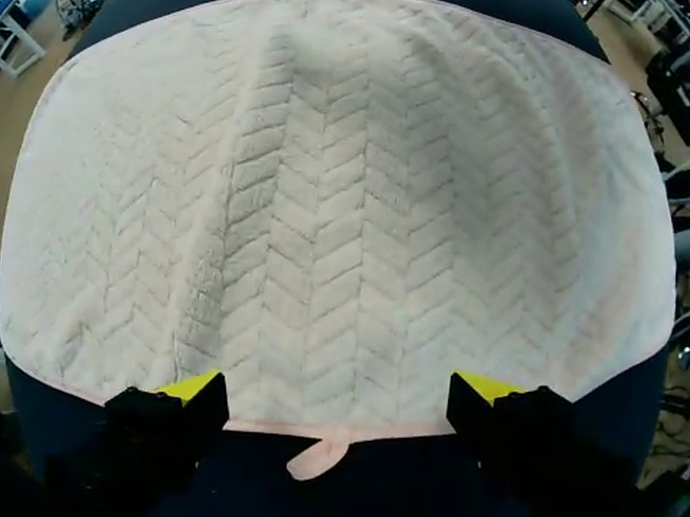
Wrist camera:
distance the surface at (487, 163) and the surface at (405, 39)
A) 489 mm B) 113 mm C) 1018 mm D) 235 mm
B) 113 mm
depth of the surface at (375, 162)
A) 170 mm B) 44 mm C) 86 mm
A) 170 mm
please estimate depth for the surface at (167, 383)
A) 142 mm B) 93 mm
A) 142 mm
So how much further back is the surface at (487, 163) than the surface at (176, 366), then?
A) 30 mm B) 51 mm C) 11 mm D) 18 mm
A) 30 mm
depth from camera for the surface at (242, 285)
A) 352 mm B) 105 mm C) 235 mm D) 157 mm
D) 157 mm
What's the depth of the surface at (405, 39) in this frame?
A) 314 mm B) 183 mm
B) 183 mm
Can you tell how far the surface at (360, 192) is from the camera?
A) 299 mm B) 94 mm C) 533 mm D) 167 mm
D) 167 mm
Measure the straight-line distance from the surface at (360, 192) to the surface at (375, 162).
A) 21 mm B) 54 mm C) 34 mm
A) 21 mm
